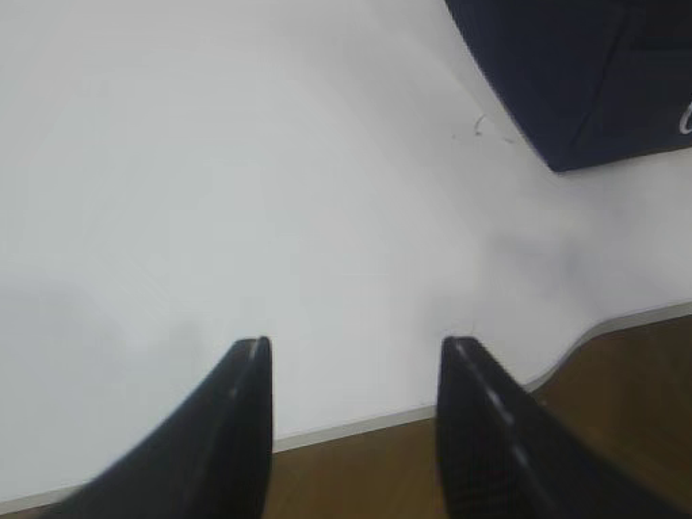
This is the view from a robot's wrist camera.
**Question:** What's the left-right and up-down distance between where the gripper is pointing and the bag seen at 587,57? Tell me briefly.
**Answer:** Just 4.8 inches to the right and 1.0 inches up.

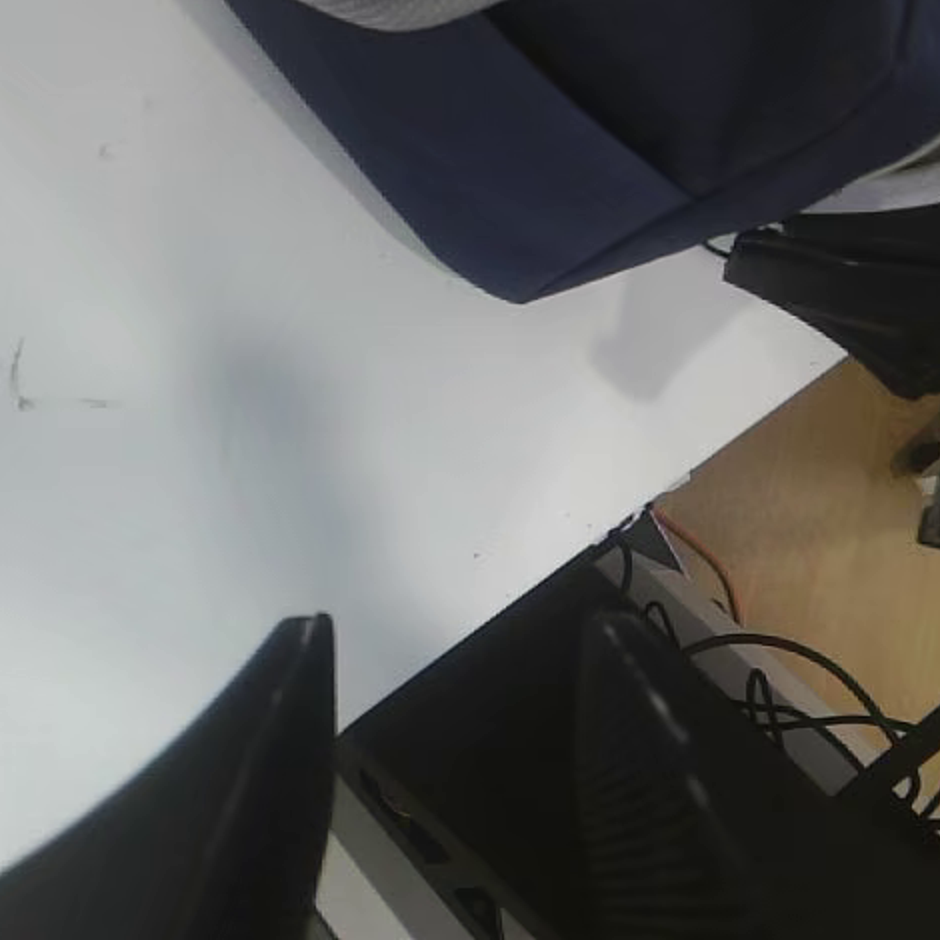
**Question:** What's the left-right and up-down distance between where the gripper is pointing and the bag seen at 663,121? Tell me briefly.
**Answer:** Just 1.7 inches to the right and 2.4 inches up.

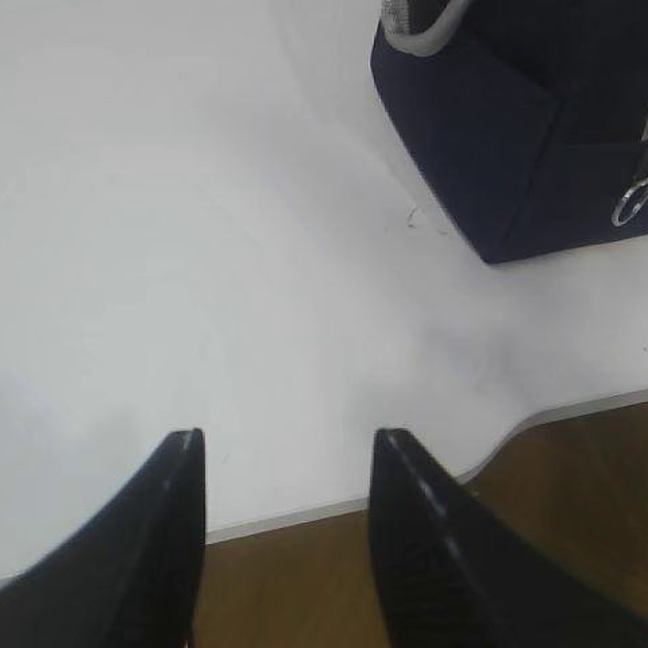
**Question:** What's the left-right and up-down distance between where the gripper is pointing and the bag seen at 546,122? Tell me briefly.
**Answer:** Just 5.0 inches to the right and 1.6 inches up.

